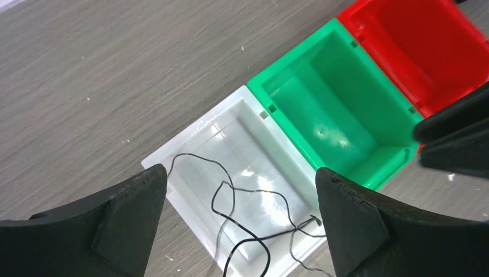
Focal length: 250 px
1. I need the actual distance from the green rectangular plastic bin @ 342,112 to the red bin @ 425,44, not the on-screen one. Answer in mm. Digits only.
137
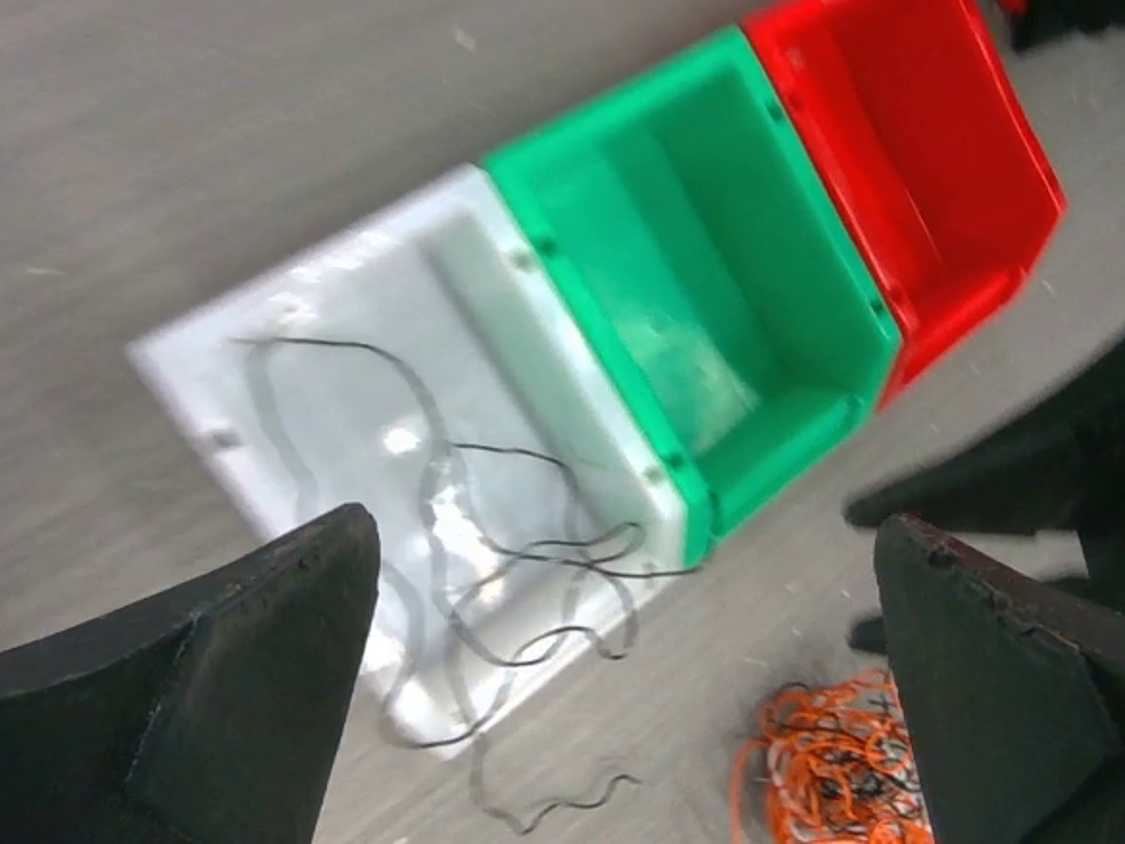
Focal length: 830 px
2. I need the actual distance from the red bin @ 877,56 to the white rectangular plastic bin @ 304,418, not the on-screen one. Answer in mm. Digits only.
325
